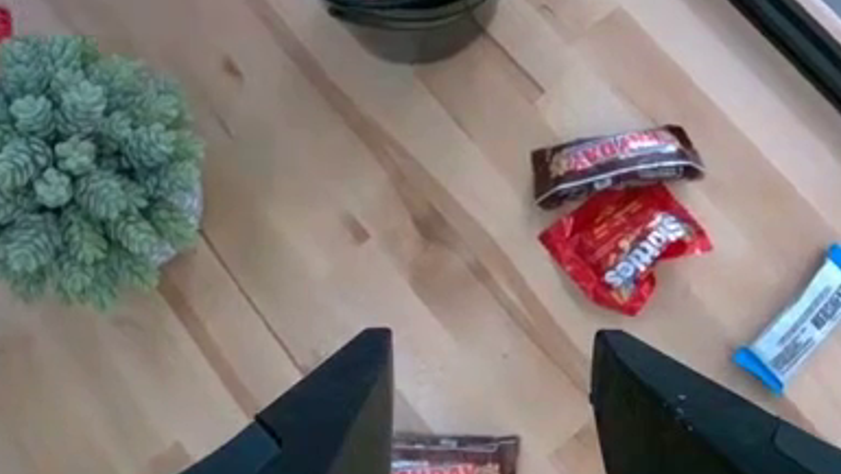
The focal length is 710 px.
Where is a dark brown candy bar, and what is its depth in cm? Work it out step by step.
Position in the image: (582, 167)
Edges: (534, 179), (692, 148)
Size in pixels = √((692 - 534)² + (179 - 148)²) = 161 px
Actual size ≈ 9.5 cm
Depth = focal length × actual size / size in pixels = 710 × 9.5 / 161 = 41.9 cm
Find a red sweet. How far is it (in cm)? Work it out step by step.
Position in the image: (630, 230)
Edges: (578, 283), (674, 197)
Size in pixels = √((674 - 578)² + (283 - 197)²) = 129 px
Actual size ≈ 7.8 cm
Depth = focal length × actual size / size in pixels = 710 × 7.8 / 129 = 42.9 cm
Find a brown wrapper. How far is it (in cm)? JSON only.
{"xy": [444, 468], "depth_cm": 40.0}
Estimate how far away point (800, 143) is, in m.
0.430
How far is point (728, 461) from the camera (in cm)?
6.6
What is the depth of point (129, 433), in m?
0.451
